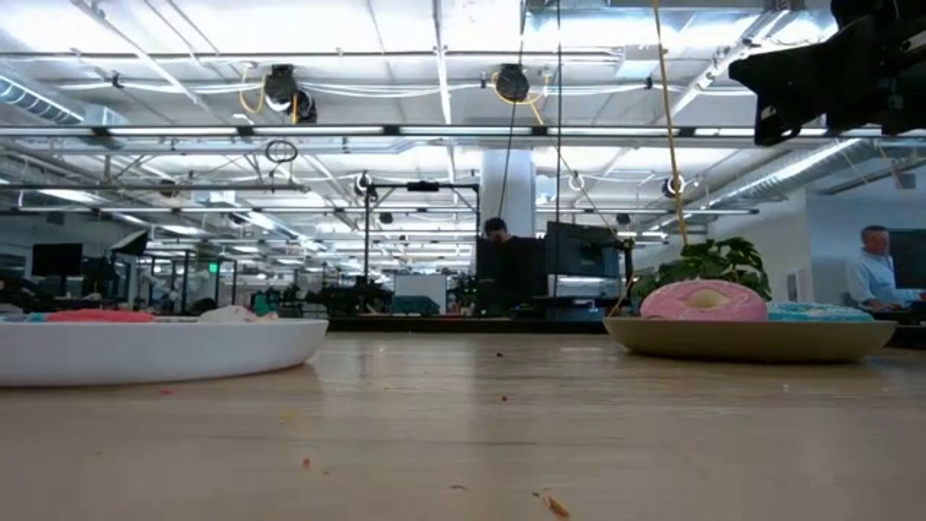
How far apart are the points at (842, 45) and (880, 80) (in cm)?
3.5
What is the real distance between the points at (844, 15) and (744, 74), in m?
0.11
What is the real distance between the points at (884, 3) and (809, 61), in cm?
6.6
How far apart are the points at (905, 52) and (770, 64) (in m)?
0.07
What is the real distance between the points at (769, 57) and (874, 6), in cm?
8.7
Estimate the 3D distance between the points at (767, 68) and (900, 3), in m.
0.09
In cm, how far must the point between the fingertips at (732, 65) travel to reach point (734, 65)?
0.4
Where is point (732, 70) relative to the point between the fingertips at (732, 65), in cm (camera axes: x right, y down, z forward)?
-0.1, 0.4, -0.2
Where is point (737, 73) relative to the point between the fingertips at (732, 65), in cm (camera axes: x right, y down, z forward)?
0.1, 0.7, -0.3
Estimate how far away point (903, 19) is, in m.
0.32
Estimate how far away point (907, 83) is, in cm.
28.5
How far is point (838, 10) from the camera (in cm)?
37.1
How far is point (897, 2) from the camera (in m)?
0.33
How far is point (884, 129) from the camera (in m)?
0.37
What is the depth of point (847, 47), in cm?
32.4
